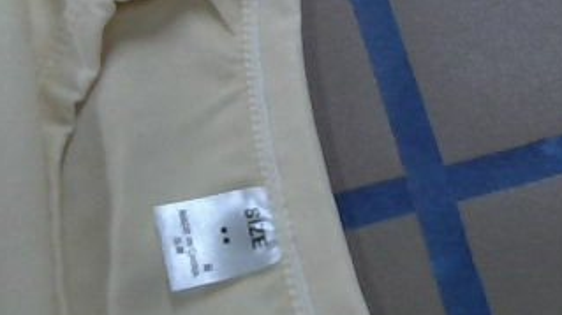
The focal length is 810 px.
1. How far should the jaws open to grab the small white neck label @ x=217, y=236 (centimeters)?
2.6
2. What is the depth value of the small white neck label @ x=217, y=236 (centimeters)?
19.2
